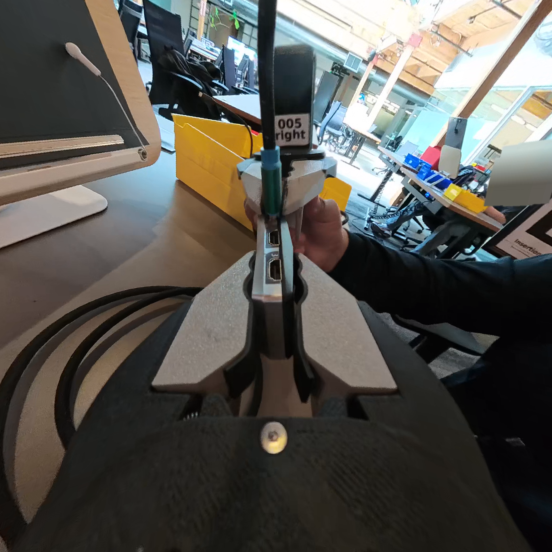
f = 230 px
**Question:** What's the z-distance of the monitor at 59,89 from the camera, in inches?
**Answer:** Roughly 7.8 in

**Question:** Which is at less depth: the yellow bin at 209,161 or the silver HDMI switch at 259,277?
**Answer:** The silver HDMI switch

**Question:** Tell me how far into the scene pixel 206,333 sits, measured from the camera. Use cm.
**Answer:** Roughly 8.0 cm

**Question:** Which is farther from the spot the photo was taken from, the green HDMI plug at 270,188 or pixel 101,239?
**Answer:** Pixel 101,239

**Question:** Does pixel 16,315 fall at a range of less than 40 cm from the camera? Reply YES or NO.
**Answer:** YES

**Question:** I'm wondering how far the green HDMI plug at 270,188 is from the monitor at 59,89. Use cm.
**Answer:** Roughly 22.6 cm

